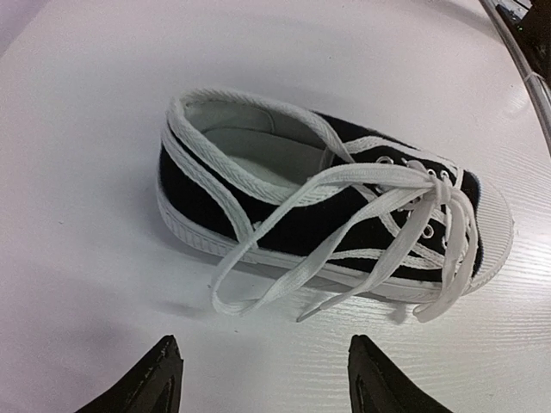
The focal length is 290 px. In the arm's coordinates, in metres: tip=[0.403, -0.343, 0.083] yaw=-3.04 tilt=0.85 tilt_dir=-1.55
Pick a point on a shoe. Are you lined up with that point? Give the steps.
Shoe: pixel (380, 243)
Where the gripper would land if it went straight down: (256, 340)
Offset right in the picture ≈ 0.057 m
Offset up in the picture ≈ 0.046 m
Picture right, in the arm's axes = (cos(yaw), sin(yaw)) = (cos(-3.04), sin(-3.04)) = (-0.995, -0.101)
Picture up, in the arm's axes = (-sin(yaw), cos(yaw)) = (0.101, -0.995)
Move = offset right * picture right + offset up * picture up = 0.057 * (-0.995, -0.101) + 0.046 * (0.101, -0.995) = (-0.052, -0.052) m
Target = tip + move = (0.403, -0.343) + (-0.052, -0.052) = (0.351, -0.395) m
Length of the move = sqrt((-0.052)^2 + (-0.052)^2) = 0.074 m
Lined up (within 0.02 m)? 0.074 >= 0.02, so no
